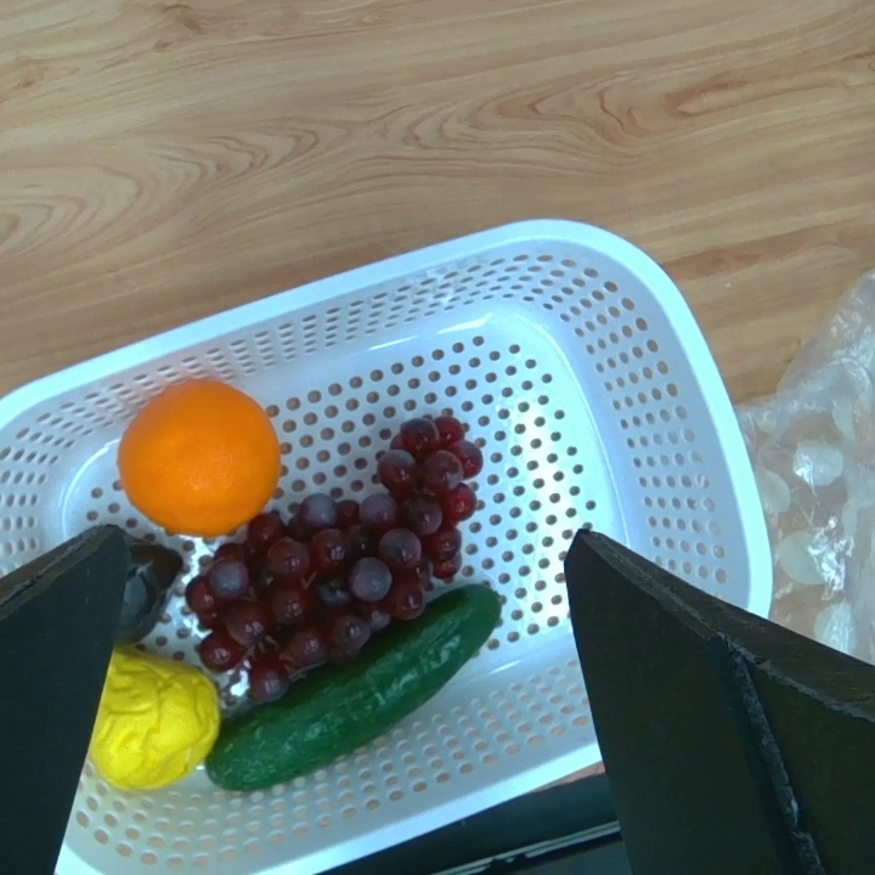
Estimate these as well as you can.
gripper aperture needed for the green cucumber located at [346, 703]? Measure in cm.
4.0
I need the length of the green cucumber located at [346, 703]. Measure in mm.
167
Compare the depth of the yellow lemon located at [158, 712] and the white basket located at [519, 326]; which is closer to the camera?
yellow lemon
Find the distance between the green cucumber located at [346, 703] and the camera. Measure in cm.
38.7
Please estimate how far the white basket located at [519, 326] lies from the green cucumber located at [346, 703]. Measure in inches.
8.7
